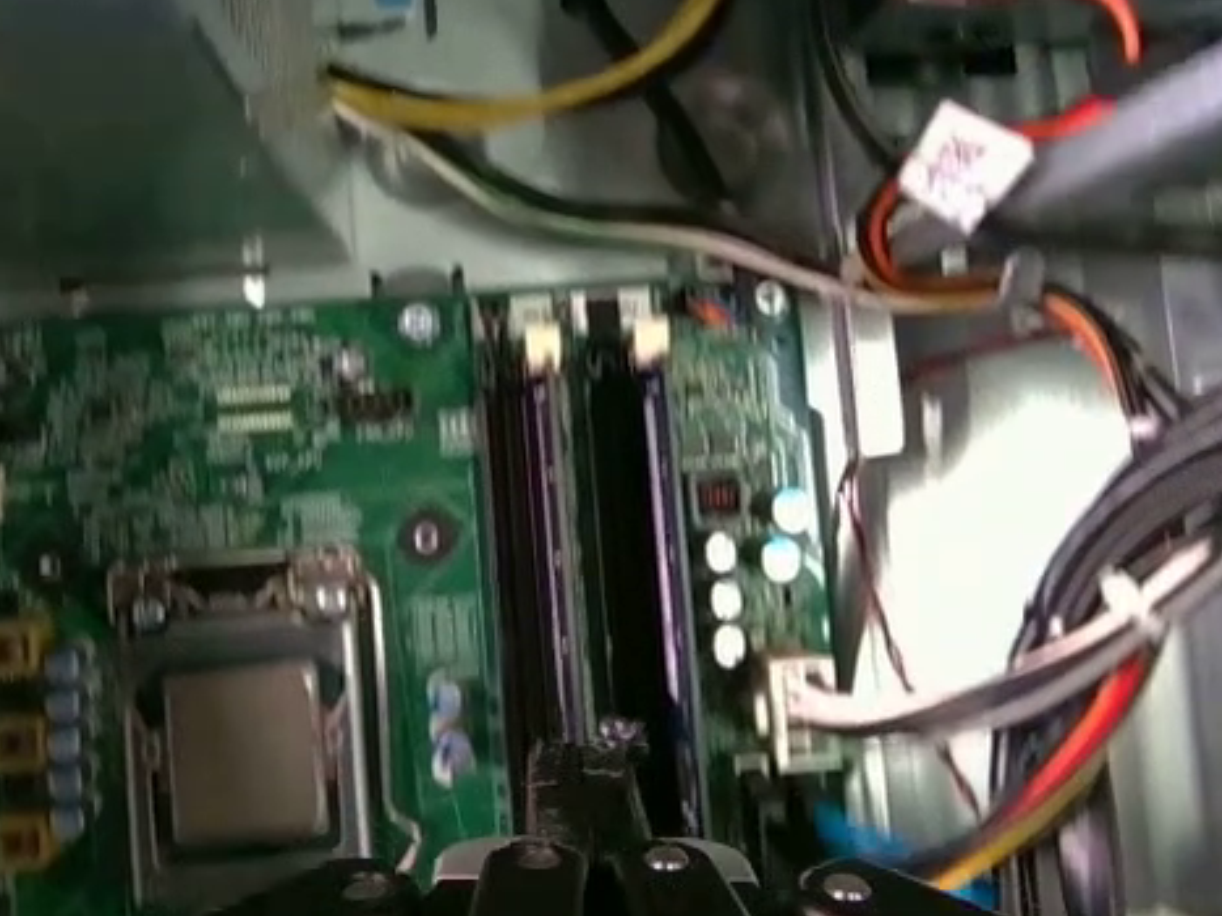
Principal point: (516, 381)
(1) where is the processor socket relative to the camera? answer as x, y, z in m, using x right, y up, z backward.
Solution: (-0.054, -0.071, -0.200)
